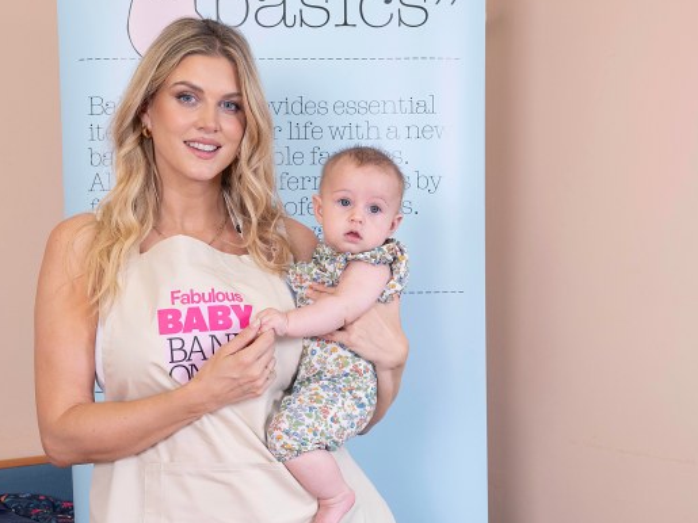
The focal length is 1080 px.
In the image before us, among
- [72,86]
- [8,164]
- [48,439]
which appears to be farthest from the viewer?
[8,164]

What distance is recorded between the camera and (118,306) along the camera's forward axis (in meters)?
1.79

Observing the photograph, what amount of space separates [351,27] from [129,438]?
1.31 meters

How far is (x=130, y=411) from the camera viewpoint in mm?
1700

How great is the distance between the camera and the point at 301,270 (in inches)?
75.1

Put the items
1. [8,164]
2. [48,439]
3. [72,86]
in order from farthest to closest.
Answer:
1. [8,164]
2. [72,86]
3. [48,439]

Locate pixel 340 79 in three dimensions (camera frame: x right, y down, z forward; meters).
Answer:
(-0.02, -0.44, 2.64)

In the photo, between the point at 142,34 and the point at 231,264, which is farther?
the point at 142,34

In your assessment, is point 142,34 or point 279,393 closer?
point 279,393

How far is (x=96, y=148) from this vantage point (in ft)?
8.45

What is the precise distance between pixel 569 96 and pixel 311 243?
1331 mm

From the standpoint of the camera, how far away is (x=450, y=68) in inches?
104

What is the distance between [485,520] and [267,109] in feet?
3.92

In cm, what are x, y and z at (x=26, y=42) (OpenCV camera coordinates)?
(-103, -70, 344)

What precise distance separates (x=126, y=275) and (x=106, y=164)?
2.72ft

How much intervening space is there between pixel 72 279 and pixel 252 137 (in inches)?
16.0

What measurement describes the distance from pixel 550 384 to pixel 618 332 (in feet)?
1.04

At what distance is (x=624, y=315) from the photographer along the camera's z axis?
9.68 ft

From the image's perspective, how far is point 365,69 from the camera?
2639mm

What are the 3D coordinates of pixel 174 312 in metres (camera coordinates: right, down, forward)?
(-0.29, 0.09, 1.81)

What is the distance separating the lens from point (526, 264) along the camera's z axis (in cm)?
328

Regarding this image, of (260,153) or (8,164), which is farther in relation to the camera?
(8,164)

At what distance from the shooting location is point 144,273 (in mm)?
1829
